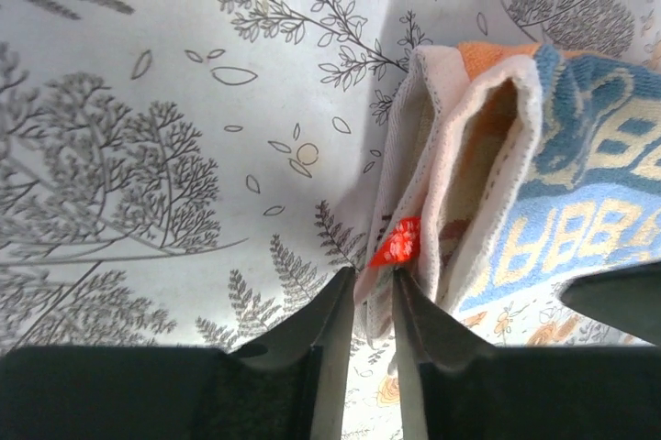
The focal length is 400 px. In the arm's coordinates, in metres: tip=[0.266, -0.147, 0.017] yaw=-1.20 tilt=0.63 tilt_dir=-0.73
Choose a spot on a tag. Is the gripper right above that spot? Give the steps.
Tag: pixel (397, 246)
Spot straight below the gripper: (373, 275)
Error right in the picture ~ 0.004 m
Error up in the picture ~ 0.020 m
Picture right, in the arm's axes = (cos(yaw), sin(yaw)) = (cos(-1.20), sin(-1.20)) = (0.362, -0.932)
Picture up, in the arm's axes = (-sin(yaw), cos(yaw)) = (0.932, 0.362)
Move = error right * picture right + error up * picture up = 0.004 * (0.362, -0.932) + 0.020 * (0.932, 0.362) = (0.020, 0.004) m
New position = tip + move = (0.266, -0.147) + (0.020, 0.004) = (0.286, -0.143) m
Length of the move = sqrt(0.020**2 + 0.004**2) = 0.02040 m
Lined up (within 0.02 m)? 0.02040 >= 0.02, so no
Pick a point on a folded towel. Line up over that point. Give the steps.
Folded towel: pixel (595, 211)
Spot straight below the gripper: (373, 275)
Error right in the picture ~ 0.145 m
Error up in the picture ~ -0.019 m, ignoring height (the point only appears above the landing spot because of the viewpoint)
Picture right, in the arm's axes = (cos(yaw), sin(yaw)) = (cos(-1.20), sin(-1.20)) = (0.362, -0.932)
Picture up, in the arm's axes = (-sin(yaw), cos(yaw)) = (0.932, 0.362)
Move = error right * picture right + error up * picture up = 0.145 * (0.362, -0.932) + (-0.019) * (0.932, 0.362) = (0.035, -0.142) m
New position = tip + move = (0.266, -0.147) + (0.035, -0.142) = (0.301, -0.289) m
Length of the move = sqrt(0.035**2 + (-0.142)**2) = 0.146 m
Already lined up (within 0.02 m)? 0.146 >= 0.02, so no
